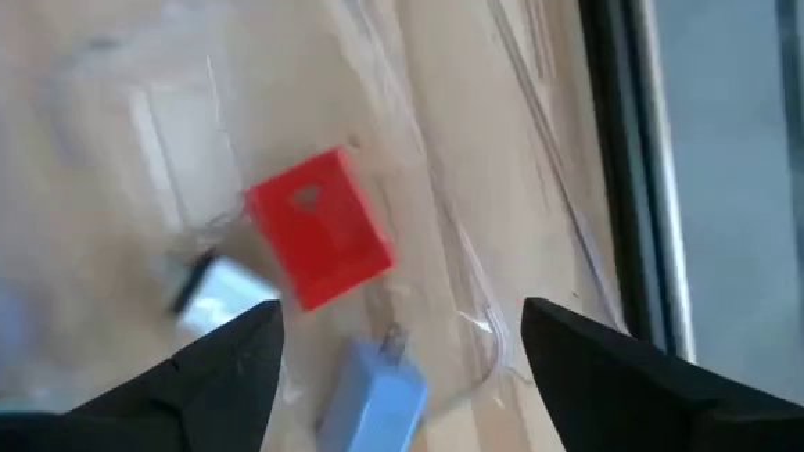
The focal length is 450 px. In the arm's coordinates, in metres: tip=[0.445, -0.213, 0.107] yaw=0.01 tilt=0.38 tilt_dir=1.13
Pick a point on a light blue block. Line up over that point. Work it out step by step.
Light blue block: at (374, 402)
Going straight down, the gripper lands at: (362, 279)
Offset right in the picture ≈ 0.003 m
Offset up in the picture ≈ -0.046 m
Picture right, in the arm's axes = (cos(yaw), sin(yaw)) = (cos(0.01), sin(0.01)) = (1.000, 0.010)
Picture up, in the arm's axes = (-sin(yaw), cos(yaw)) = (-0.010, 1.000)
Move = offset right * picture right + offset up * picture up = 0.003 * (1.000, 0.010) + (-0.046) * (-0.010, 1.000) = (0.003, -0.046) m
Goal = tip + move = (0.445, -0.213) + (0.003, -0.046) = (0.448, -0.259) m
Length of the move = sqrt(0.003^2 + (-0.046)^2) = 0.046 m
Lined up already (within 0.02 m)? 0.046 >= 0.02, so no
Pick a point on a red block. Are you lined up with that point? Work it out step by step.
Red block: at (319, 246)
Going straight down, the gripper lands at: (362, 279)
Offset right in the picture ≈ -0.018 m
Offset up in the picture ≈ 0.014 m
Picture right, in the arm's axes = (cos(yaw), sin(yaw)) = (cos(0.01), sin(0.01)) = (1.000, 0.010)
Picture up, in the arm's axes = (-sin(yaw), cos(yaw)) = (-0.010, 1.000)
Move = offset right * picture right + offset up * picture up = -0.018 * (1.000, 0.010) + 0.014 * (-0.010, 1.000) = (-0.018, 0.014) m
Goal = tip + move = (0.445, -0.213) + (-0.018, 0.014) = (0.427, -0.199) m
Length of the move = sqrt((-0.018)^2 + 0.014^2) = 0.023 m
Lined up (within 0.02 m)? 0.023 >= 0.02, so no
